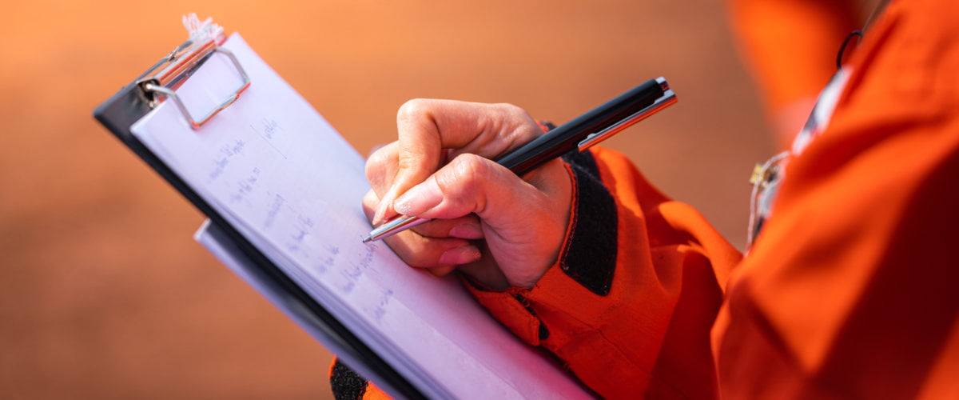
Judging from the image, the pen clip at [632, 118] is about 43 mm long.
The longest measurement of the pen at [570, 138] is around 131 mm.
Edge to edge, the pen at [570, 138] spans 11 mm.
To grasp the pen clip at [632, 118], the gripper must open about 3 mm.
